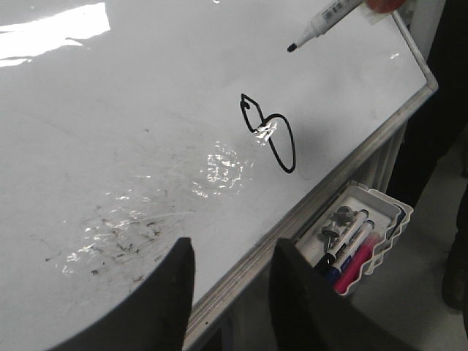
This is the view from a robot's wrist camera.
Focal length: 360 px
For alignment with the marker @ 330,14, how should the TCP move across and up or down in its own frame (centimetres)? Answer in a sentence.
The move is 7.1 cm to the right and 7.8 cm up.
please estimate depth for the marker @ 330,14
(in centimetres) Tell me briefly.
Maybe 25.6 cm.
